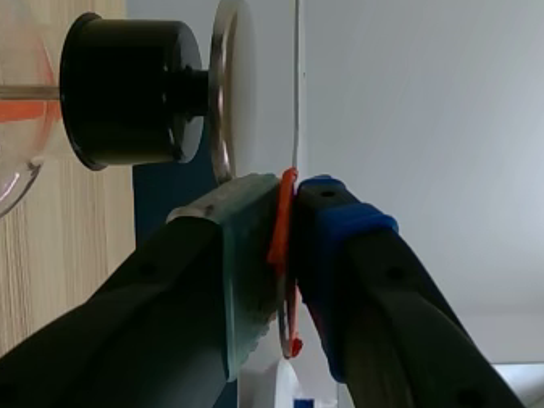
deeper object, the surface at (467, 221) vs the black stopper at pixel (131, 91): The surface at (467, 221)
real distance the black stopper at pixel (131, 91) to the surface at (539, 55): 1.34 m
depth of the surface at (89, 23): 0.16 m
